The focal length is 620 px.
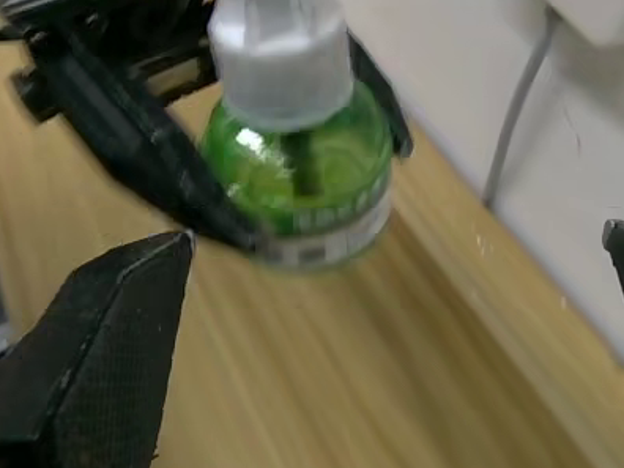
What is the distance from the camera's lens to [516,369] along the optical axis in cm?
33.2

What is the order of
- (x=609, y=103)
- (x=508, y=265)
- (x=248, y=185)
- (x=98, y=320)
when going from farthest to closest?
(x=508, y=265) > (x=609, y=103) > (x=248, y=185) > (x=98, y=320)

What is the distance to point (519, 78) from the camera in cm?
33.7

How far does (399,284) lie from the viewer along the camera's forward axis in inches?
14.20

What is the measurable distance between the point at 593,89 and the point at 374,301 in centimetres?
16.4

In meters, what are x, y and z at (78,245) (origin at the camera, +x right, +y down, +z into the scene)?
(-0.141, 0.006, 0.380)

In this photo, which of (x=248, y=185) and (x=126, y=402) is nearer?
(x=126, y=402)

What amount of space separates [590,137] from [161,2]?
9.34 inches

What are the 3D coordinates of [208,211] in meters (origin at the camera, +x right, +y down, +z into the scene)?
(-0.021, -0.005, 0.128)

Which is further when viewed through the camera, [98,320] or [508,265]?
[508,265]

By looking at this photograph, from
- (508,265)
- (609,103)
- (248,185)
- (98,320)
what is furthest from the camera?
(508,265)

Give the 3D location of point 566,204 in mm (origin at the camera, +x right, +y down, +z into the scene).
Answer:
(148, -17, 350)

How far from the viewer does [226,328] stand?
0.35m

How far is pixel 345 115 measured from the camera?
0.423ft

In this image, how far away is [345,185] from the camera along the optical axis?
0.431ft

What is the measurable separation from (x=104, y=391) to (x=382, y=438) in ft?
0.86

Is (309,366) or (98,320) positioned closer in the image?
(98,320)

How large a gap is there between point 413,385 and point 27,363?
0.28 m

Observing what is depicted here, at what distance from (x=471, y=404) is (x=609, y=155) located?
0.15 metres

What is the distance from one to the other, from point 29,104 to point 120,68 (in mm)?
35

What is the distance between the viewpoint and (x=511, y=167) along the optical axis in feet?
1.26

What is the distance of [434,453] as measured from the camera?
1.014 ft

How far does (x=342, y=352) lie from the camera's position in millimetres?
339
